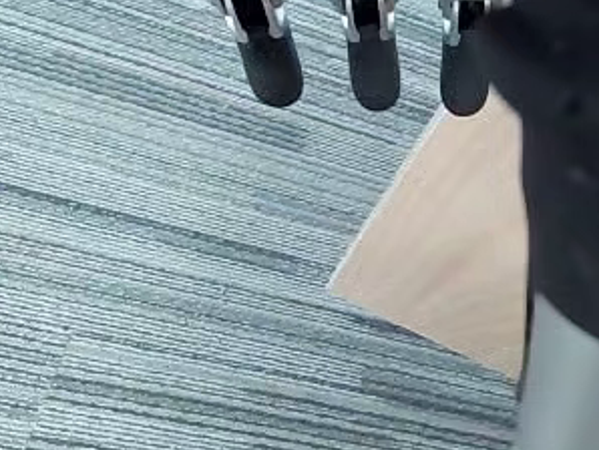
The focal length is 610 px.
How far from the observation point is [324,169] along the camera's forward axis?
0.577m

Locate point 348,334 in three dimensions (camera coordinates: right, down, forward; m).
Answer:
(0.044, 0.095, 0.536)

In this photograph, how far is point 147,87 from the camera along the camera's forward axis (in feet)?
1.896

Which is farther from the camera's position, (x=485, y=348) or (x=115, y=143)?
(x=115, y=143)

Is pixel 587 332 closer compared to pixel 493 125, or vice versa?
pixel 587 332

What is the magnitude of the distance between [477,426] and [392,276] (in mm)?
221

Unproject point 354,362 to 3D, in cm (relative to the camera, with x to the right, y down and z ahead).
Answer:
(4.9, 11.8, 53.0)

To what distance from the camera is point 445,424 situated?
1.713 ft

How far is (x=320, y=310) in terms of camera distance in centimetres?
53.9

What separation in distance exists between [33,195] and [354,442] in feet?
1.059

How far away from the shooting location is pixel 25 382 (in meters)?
0.505

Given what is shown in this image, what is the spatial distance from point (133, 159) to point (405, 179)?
348 mm

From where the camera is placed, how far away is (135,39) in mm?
589

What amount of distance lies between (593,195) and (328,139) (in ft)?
1.798

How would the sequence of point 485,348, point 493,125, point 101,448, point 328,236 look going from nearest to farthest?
point 493,125 → point 485,348 → point 101,448 → point 328,236

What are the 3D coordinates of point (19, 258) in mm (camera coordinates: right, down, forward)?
(-205, 24, 528)

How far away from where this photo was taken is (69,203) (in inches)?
21.38

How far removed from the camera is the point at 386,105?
0.231m

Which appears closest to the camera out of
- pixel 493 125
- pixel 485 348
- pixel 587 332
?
pixel 587 332

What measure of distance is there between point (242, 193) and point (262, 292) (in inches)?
3.51

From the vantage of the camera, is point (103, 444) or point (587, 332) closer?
point (587, 332)

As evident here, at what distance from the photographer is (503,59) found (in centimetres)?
4.7

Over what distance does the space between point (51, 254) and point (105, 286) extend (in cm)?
4.7
